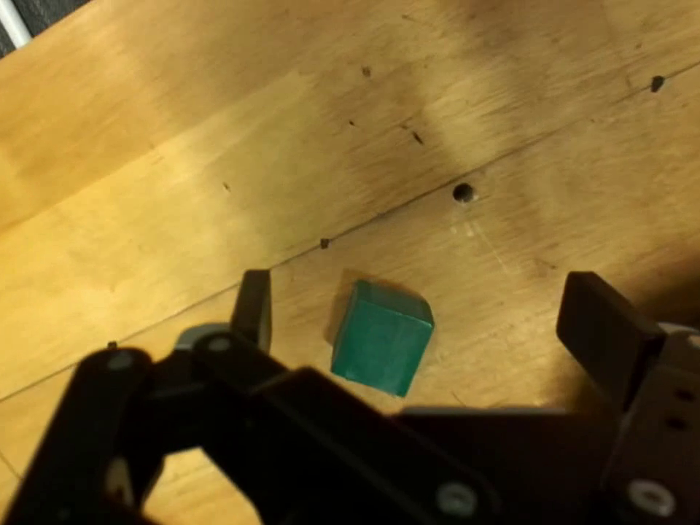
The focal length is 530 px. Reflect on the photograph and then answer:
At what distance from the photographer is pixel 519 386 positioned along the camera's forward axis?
28.7 centimetres

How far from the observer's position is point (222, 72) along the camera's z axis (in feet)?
0.839

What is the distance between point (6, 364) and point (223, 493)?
0.148 m

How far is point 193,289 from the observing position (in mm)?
284

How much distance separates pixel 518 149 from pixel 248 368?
0.196 meters

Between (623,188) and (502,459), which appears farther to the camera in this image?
(623,188)

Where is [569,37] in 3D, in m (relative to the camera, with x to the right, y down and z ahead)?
(0.098, -0.100, 0.245)

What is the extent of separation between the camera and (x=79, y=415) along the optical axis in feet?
0.298

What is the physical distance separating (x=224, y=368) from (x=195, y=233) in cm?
18.5

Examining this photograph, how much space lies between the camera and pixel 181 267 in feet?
0.924

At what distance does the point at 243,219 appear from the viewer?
273mm

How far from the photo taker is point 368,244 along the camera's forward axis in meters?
0.273

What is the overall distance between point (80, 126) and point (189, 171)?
6.0 cm

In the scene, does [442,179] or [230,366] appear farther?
[442,179]

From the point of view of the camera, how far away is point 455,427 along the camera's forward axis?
0.308ft

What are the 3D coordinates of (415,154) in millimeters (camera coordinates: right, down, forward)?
(31, -52, 261)

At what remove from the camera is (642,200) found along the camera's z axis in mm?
261

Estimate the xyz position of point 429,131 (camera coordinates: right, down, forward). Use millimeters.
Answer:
(38, -62, 257)

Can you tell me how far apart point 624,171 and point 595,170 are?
0.044 feet

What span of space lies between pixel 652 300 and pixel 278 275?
0.188 meters
